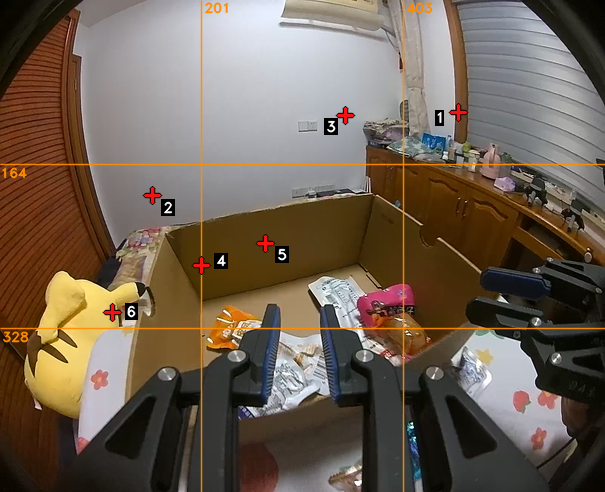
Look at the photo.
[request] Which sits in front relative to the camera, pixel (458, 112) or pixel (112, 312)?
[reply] Pixel (112, 312)
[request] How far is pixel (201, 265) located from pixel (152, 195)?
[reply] 1814 millimetres
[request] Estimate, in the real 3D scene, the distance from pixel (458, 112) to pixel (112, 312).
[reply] 2265 millimetres
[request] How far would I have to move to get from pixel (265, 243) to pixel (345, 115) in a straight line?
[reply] 1957 millimetres
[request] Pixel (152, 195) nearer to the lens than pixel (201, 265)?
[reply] No
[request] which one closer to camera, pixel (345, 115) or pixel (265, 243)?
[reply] Pixel (265, 243)
